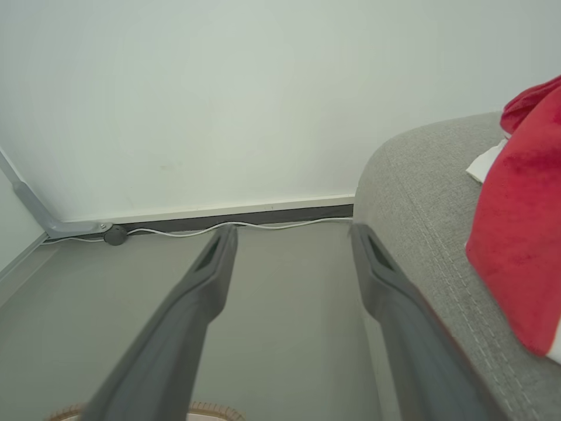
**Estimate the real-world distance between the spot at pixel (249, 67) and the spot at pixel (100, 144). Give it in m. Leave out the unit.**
0.423

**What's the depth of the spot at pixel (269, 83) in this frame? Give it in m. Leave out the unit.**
0.589

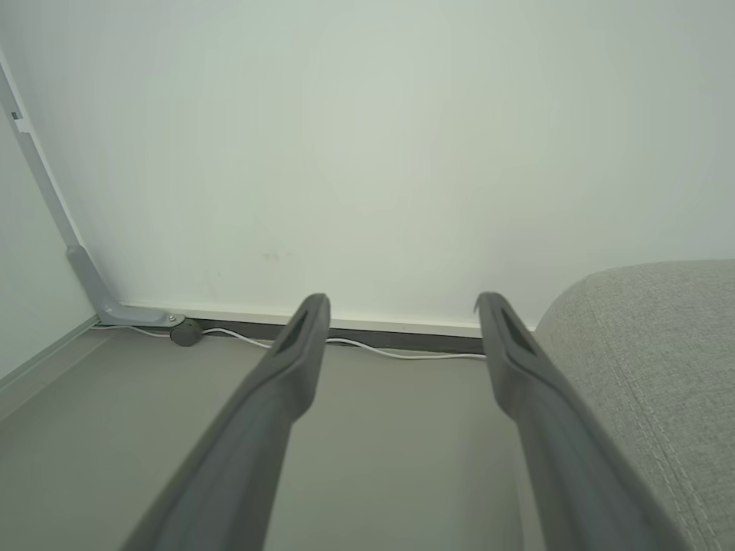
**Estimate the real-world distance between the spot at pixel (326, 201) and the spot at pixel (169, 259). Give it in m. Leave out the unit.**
0.378

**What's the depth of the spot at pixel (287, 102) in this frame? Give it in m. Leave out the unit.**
0.577

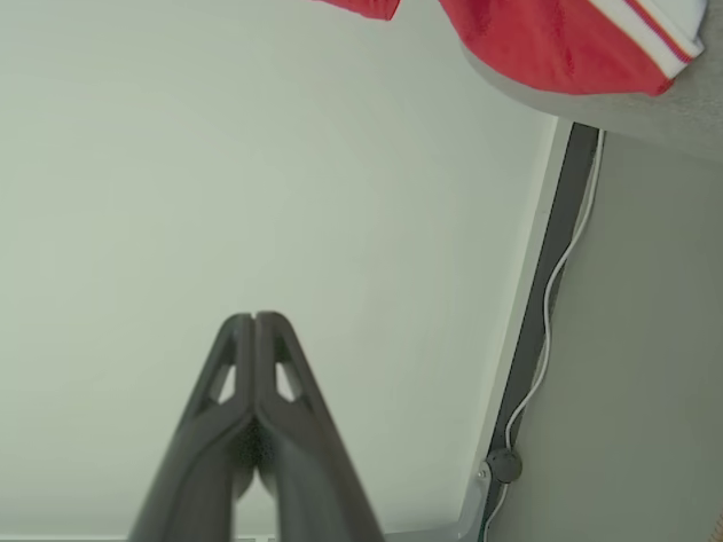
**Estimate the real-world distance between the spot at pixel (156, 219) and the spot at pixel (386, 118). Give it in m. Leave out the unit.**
0.357

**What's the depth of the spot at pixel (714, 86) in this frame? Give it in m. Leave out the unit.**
0.230

